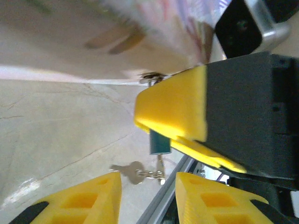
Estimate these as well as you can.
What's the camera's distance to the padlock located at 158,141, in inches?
Roughly 4.0 in
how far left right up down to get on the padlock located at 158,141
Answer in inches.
0.2 in to the right, 0.5 in up
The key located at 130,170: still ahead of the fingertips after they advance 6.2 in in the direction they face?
No
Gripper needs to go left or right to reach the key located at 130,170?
Left
